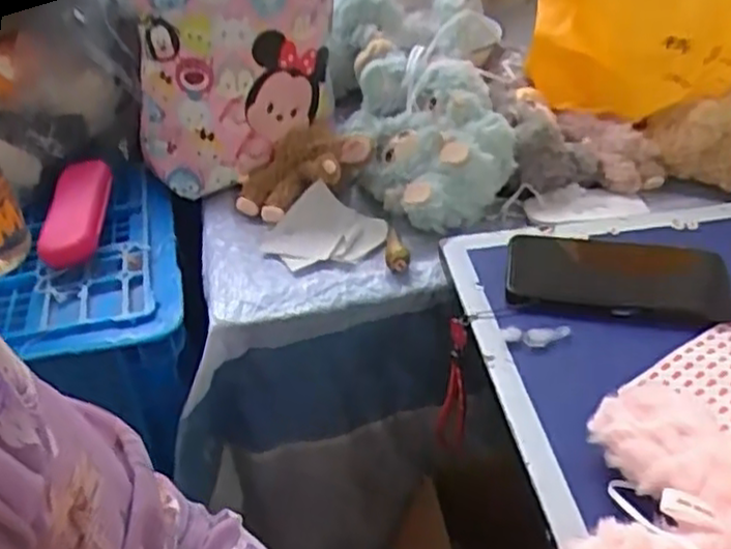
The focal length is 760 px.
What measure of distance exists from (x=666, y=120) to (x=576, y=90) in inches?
3.86

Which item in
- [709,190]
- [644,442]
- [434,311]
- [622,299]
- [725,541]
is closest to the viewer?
[725,541]

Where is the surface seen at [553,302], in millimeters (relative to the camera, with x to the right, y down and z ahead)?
(138, 21, 557)

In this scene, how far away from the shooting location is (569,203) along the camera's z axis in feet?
2.277

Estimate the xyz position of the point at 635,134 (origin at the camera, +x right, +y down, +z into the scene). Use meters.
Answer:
(0.258, -0.134, 0.724)

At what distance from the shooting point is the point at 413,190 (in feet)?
2.147

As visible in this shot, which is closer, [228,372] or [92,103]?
[228,372]

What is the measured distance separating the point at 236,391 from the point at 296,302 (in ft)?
0.352

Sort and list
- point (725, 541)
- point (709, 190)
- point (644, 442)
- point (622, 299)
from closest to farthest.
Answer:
point (725, 541) < point (644, 442) < point (622, 299) < point (709, 190)

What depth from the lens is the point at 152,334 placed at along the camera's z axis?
1.970ft

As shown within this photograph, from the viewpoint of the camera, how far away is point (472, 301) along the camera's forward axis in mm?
571

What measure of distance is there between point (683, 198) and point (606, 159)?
81mm

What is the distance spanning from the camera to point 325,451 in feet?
2.328

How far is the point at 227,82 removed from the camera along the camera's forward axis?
0.670 meters

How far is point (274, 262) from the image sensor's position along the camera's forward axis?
0.645 m

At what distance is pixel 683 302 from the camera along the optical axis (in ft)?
1.774

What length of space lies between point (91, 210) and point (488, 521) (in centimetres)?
47.8

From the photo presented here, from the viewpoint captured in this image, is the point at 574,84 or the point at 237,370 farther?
the point at 574,84

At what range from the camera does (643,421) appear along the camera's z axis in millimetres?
433

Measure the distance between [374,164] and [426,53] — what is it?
0.144m

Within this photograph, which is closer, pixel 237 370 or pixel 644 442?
pixel 644 442

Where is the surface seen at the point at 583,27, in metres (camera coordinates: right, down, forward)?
(0.208, -0.235, 0.721)

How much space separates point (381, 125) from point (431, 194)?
5.61 inches
